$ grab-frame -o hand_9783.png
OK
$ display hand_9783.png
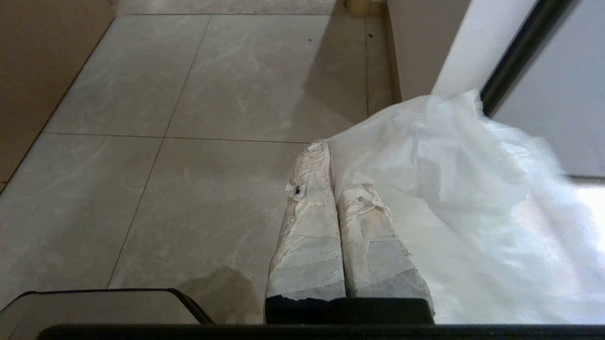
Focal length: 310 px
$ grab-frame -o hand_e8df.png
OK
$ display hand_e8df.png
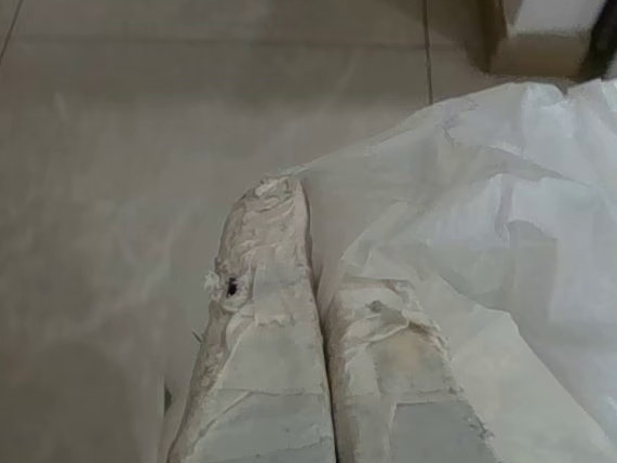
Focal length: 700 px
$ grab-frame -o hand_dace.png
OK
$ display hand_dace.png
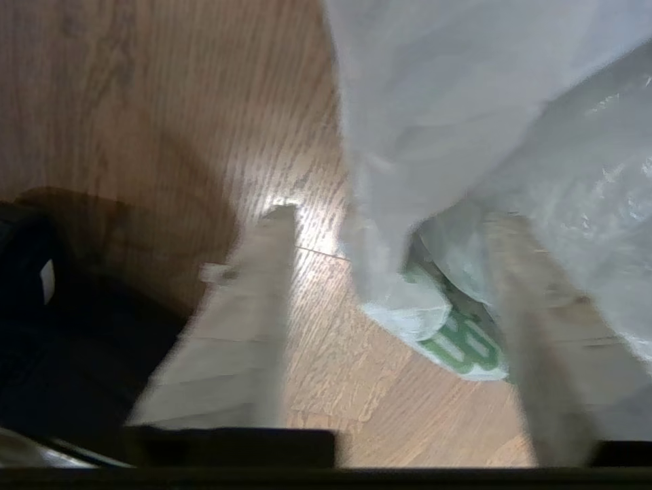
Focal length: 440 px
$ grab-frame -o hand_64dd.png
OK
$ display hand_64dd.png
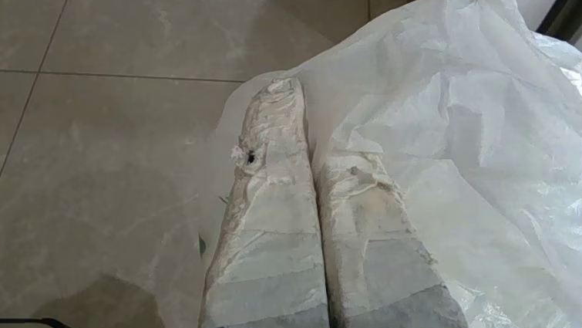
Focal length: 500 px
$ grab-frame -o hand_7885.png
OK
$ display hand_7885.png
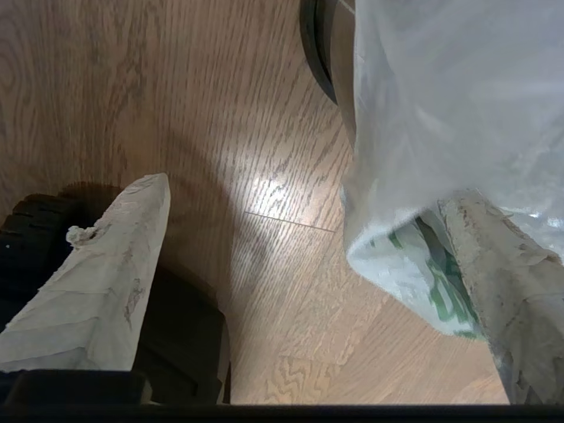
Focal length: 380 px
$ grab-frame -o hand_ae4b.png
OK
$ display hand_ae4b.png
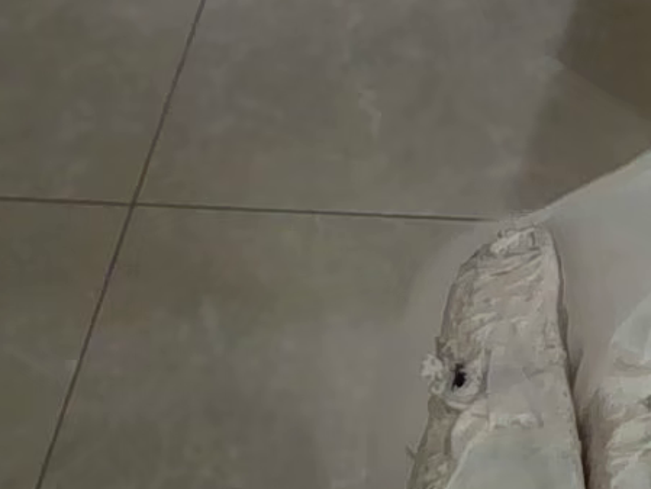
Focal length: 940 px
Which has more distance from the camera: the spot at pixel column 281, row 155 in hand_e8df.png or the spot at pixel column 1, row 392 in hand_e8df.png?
the spot at pixel column 281, row 155 in hand_e8df.png
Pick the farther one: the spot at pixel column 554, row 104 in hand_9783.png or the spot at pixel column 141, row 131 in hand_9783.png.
the spot at pixel column 141, row 131 in hand_9783.png
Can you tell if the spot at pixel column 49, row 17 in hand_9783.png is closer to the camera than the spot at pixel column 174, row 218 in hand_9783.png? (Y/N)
N
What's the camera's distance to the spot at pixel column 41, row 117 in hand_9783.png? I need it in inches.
approx. 37.1 inches
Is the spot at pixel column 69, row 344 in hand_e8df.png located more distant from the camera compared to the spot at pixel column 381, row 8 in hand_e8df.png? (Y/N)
N
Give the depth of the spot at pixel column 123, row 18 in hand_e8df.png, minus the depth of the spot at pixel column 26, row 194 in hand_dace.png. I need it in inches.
21.5 inches
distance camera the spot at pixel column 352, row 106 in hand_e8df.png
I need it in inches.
approx. 37.2 inches
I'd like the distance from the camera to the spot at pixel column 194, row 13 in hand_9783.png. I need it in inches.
approx. 48.3 inches
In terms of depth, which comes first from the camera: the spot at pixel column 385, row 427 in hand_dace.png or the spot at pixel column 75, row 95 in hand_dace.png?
the spot at pixel column 75, row 95 in hand_dace.png
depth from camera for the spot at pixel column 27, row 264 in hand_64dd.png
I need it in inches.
approx. 29.0 inches
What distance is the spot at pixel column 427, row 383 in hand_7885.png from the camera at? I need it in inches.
approx. 30.2 inches
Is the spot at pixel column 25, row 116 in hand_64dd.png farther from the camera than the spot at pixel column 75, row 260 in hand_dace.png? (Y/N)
Y
